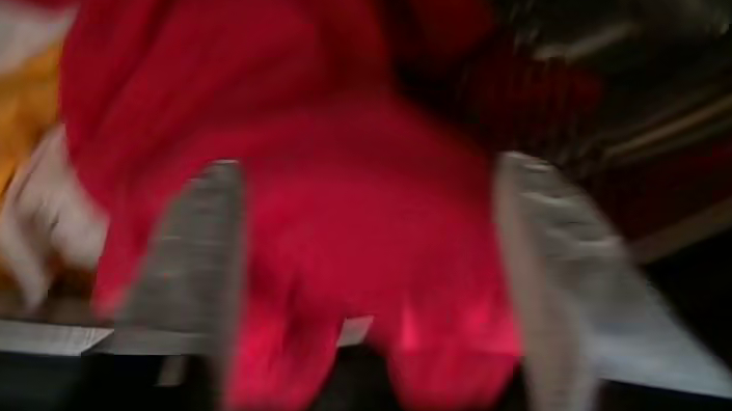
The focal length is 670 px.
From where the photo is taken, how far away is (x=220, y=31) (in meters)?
0.266

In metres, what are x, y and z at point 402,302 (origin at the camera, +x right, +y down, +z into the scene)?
(0.012, 0.033, 0.233)

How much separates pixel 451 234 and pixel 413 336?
3.8cm

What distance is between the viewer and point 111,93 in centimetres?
28.2

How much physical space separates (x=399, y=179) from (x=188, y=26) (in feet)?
0.374

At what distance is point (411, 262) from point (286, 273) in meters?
0.045

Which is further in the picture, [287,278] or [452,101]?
[452,101]

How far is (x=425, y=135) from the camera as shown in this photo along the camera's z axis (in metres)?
0.234

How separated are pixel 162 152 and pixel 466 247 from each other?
11.8 cm

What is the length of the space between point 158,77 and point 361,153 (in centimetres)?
9.9

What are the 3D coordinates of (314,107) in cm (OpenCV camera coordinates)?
(-1.9, -3.5, 23.9)

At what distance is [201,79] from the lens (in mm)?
262

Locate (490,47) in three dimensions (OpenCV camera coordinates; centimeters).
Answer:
(6.9, -9.0, 38.9)

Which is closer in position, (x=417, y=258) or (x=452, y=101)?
(x=417, y=258)

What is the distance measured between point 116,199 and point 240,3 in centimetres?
9.4

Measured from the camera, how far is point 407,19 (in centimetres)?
38.2

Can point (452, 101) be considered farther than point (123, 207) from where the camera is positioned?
Yes

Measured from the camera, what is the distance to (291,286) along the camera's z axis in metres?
0.242

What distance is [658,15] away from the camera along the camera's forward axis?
1.043ft

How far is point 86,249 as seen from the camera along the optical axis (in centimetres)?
29.2

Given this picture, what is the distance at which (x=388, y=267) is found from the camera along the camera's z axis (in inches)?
9.11
